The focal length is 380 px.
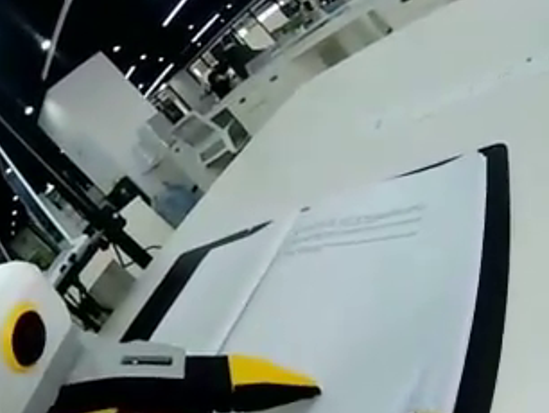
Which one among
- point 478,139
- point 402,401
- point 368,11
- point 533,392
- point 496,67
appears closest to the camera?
point 533,392

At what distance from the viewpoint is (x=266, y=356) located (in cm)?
23.7

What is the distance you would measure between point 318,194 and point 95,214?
0.503 m

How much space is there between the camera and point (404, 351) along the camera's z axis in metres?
0.167

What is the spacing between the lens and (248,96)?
2.883 meters

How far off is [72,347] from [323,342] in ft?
0.459

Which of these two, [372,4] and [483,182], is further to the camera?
[372,4]

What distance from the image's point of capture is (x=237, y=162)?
862 millimetres

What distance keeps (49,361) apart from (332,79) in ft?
2.856

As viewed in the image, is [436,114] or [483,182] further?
[436,114]

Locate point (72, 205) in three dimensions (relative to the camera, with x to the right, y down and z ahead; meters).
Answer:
(-0.412, -0.012, 0.701)

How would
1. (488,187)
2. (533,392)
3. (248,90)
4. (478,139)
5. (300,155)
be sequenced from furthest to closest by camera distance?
(248,90)
(300,155)
(478,139)
(488,187)
(533,392)

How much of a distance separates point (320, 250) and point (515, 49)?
34.1cm

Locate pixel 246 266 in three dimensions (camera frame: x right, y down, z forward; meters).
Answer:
(-0.028, 0.061, 0.380)

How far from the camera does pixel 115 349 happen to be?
0.174 metres

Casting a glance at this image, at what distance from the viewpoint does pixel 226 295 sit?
14.16 inches

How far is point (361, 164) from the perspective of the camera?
39.5 cm

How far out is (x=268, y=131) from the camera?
88.5 cm

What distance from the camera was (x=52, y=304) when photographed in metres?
0.135

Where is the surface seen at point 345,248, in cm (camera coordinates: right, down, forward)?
(5.2, 3.0, 27.6)

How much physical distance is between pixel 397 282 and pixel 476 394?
0.090 m

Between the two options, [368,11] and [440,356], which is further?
[368,11]

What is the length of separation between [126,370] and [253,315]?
139 mm
